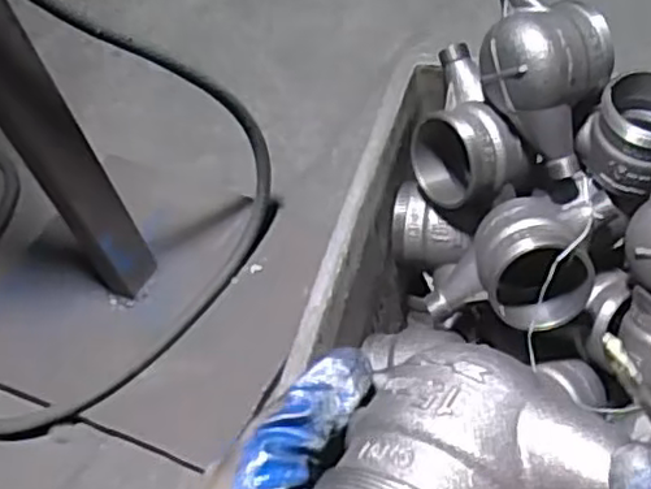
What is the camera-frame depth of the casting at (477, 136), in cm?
67.2
